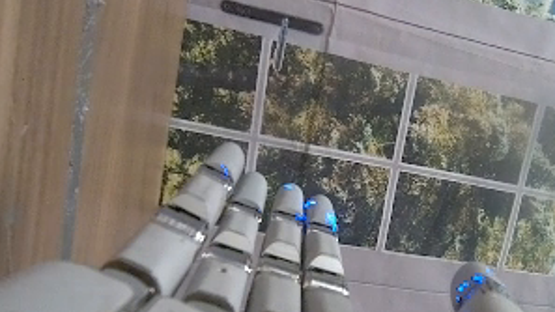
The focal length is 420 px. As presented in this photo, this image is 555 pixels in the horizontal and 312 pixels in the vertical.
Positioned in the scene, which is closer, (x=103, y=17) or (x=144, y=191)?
(x=103, y=17)

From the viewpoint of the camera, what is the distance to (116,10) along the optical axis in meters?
0.339

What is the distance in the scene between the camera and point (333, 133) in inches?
22.31

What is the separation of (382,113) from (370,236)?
15.9 cm

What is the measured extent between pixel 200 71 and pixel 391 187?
0.937 ft

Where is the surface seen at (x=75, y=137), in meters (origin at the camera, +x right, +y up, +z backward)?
(-0.128, 0.008, -0.298)

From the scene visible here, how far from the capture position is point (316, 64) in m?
0.561

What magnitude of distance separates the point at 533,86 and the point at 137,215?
541 mm

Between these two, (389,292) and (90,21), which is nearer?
(90,21)

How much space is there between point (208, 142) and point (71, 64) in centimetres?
28.6

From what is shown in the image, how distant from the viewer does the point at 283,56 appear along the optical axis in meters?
0.560

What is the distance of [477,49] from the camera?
56.4 cm

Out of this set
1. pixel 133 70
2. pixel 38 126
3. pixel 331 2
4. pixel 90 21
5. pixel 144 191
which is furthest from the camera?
pixel 331 2

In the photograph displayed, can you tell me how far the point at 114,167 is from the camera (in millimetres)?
381

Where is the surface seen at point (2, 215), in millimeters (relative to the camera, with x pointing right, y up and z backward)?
(-134, -30, -228)

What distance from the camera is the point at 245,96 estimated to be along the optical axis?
562 mm

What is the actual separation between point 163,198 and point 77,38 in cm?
30.5

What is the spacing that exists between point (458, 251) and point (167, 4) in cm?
47.6

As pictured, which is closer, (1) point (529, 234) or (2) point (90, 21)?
(2) point (90, 21)

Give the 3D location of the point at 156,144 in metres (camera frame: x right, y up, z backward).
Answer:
(-0.131, 0.007, -0.501)

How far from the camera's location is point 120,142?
1.263 ft

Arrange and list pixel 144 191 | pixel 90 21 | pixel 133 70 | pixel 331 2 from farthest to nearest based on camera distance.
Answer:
1. pixel 331 2
2. pixel 144 191
3. pixel 133 70
4. pixel 90 21

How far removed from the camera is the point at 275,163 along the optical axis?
56.6 cm
